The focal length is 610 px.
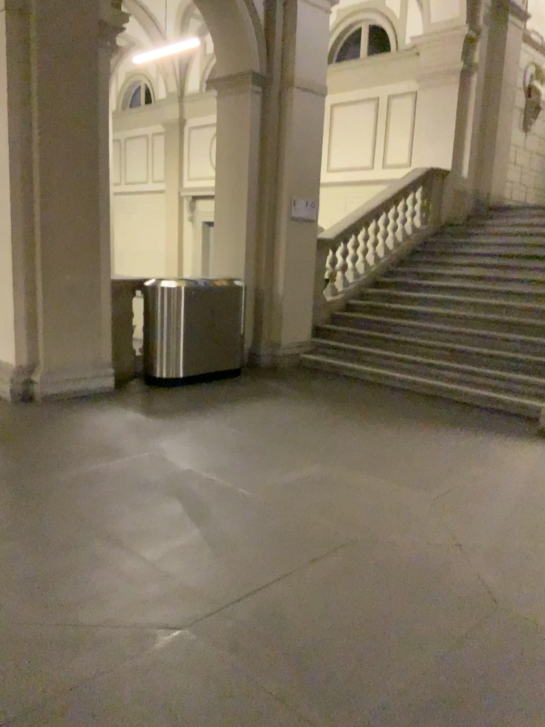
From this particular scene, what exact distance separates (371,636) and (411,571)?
0.54 metres

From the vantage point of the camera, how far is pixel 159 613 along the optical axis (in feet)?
7.46

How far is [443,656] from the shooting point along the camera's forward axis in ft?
6.91

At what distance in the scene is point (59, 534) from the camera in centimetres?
284

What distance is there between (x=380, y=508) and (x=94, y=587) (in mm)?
1577

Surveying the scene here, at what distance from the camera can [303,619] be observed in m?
2.27

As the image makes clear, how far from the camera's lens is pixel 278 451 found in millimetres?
4117

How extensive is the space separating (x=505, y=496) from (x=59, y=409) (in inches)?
133

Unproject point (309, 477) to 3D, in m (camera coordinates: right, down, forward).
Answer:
(0.23, 0.74, 3.70)

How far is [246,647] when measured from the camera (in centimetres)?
210

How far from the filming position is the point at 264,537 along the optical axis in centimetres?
292

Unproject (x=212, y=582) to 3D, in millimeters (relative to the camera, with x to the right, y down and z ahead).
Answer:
(-242, 936, 2502)

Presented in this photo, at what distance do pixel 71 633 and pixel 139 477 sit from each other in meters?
1.45

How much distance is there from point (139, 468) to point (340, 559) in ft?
4.91

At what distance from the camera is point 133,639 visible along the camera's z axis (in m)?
2.12

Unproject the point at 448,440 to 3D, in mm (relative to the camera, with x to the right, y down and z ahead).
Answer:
(1312, 627, 4484)

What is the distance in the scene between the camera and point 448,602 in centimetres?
243
